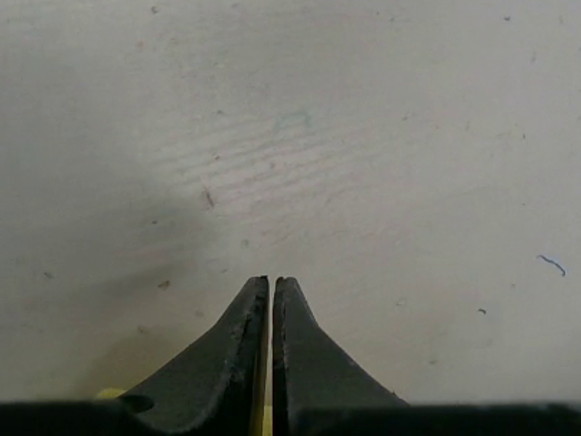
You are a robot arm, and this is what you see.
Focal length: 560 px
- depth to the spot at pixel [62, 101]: 15 cm
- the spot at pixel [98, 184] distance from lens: 16 cm
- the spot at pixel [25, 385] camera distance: 16 cm
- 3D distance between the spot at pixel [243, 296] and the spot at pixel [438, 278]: 12 cm
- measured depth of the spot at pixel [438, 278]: 22 cm
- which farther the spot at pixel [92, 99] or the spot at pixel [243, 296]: the spot at pixel [92, 99]
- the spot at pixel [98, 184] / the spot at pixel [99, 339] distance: 5 cm
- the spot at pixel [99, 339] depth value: 17 cm
